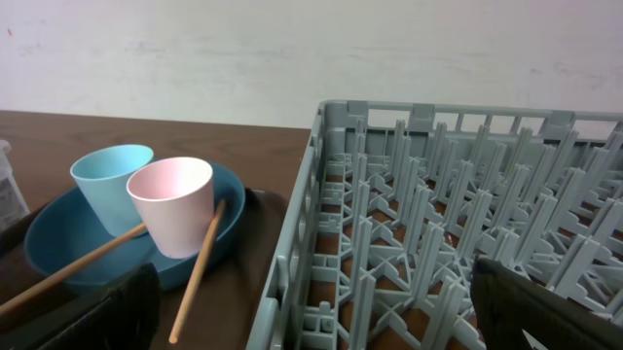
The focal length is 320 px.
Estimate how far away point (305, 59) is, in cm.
56.3
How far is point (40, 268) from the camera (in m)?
0.251
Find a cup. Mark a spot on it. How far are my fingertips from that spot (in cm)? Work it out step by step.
Where the fingertips would meet: pixel (307, 289), depth: about 9.5 cm
Cup: pixel (171, 185), depth: about 32.8 cm
Forward = object depth - fingertip depth = 32.8 - 9.5 = 23.3 cm
Right of the fingertips: about -14.2 cm
Down from the fingertips: about -2.3 cm
Distance = sqrt(forward^2 + right^2 + down^2) = sqrt(23.3^2 + (-14.2)^2 + (-2.3)^2) = 27.4 cm
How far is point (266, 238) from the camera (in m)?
0.353
